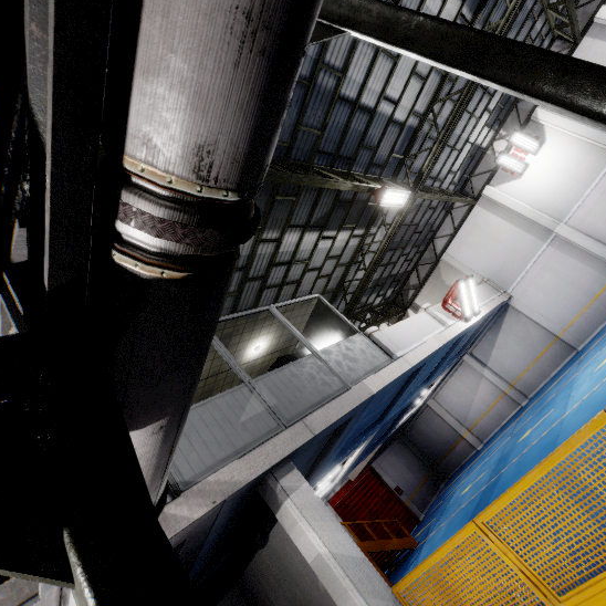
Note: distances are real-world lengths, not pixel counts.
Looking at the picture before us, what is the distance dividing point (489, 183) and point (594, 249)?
18.6 feet

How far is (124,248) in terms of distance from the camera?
1.11 meters

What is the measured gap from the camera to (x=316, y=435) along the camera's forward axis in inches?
258

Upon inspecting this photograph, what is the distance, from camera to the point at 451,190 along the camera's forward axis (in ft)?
57.3

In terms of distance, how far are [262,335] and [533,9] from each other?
1537cm

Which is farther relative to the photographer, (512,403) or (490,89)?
(512,403)

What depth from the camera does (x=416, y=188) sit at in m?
12.5

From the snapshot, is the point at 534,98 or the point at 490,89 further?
the point at 490,89

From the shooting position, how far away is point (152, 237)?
106 centimetres

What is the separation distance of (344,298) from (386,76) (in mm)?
8644

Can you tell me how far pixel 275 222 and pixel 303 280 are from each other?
358 centimetres

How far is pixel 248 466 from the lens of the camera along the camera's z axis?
18.4 feet

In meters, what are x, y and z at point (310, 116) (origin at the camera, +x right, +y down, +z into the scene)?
(0.20, -4.72, 8.75)

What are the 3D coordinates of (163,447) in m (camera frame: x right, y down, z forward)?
(-0.67, 0.69, 1.77)

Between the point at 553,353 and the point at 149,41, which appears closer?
the point at 149,41

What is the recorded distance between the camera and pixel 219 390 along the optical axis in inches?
402

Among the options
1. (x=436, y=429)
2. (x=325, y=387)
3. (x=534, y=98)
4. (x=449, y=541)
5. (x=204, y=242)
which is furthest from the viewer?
(x=436, y=429)

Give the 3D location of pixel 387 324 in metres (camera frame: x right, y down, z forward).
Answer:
(5.64, 1.40, 23.22)

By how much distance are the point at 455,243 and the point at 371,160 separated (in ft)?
32.9

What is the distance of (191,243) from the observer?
109 centimetres

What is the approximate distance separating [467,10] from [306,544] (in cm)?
1408

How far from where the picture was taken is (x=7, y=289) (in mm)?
1569

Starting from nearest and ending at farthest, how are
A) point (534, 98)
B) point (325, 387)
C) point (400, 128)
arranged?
point (534, 98), point (325, 387), point (400, 128)
